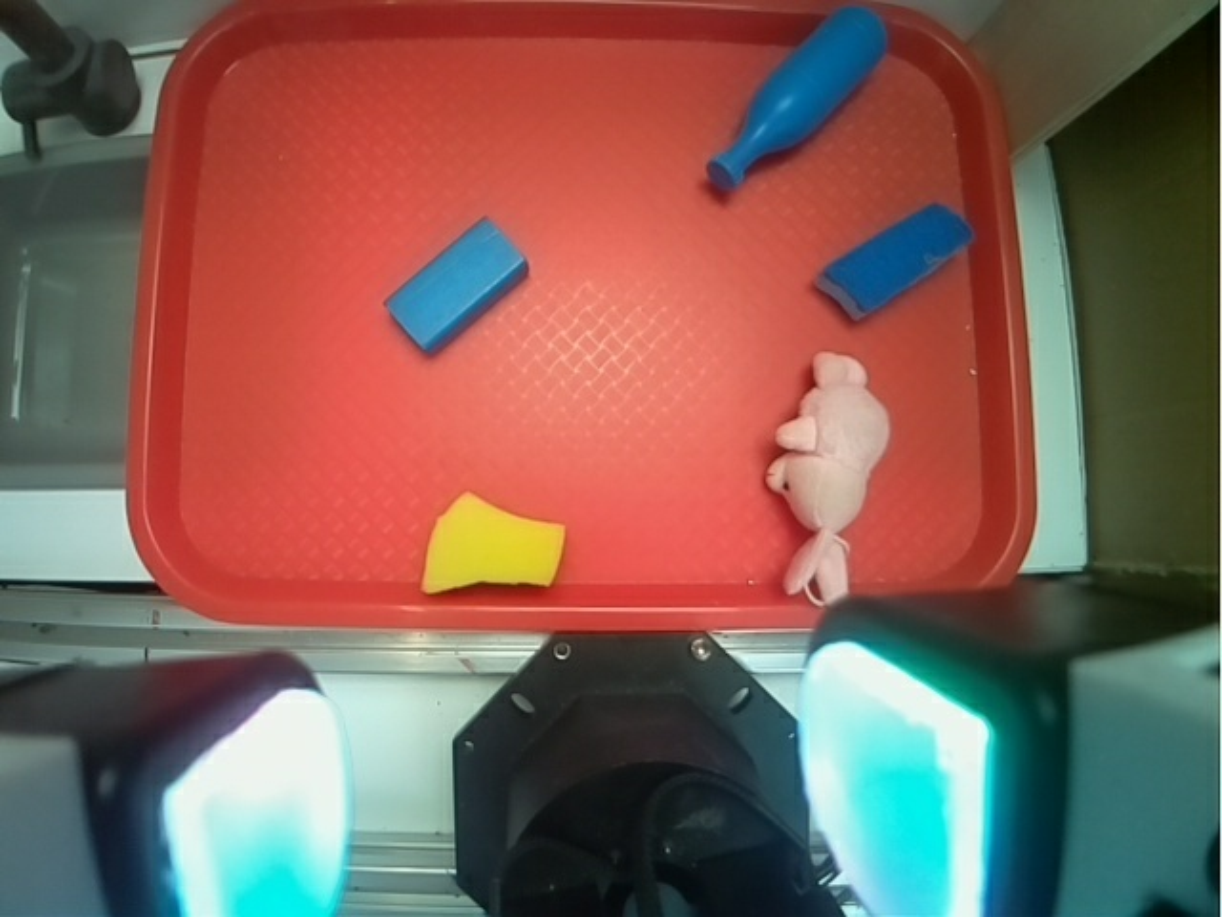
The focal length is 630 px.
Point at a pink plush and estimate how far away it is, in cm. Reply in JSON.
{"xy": [831, 461], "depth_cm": 26.1}
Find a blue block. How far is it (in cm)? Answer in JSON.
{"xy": [455, 285], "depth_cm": 28.5}
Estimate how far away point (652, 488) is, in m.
0.29
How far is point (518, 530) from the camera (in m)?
0.27
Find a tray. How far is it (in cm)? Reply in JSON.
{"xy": [575, 595], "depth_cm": 27.9}
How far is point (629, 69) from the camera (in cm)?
30.5
